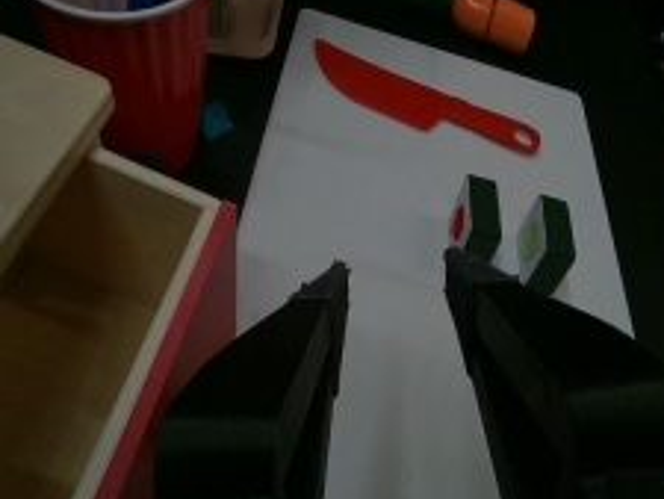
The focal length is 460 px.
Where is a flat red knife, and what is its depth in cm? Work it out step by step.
Position in the image: (411, 95)
Edges: (316, 63), (535, 152)
Span in the image = sqrt((535 - 316)**2 + (152 - 63)**2) = 236 px
Actual span ~ 19.2 cm
Distance = focal length * actual span / span in the image = 460 * 19.2 / 236 = 37.4 cm
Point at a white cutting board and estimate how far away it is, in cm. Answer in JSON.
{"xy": [355, 208], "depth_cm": 32.1}
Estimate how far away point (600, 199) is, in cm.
38.0
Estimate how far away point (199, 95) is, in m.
0.283
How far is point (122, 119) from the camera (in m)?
0.249
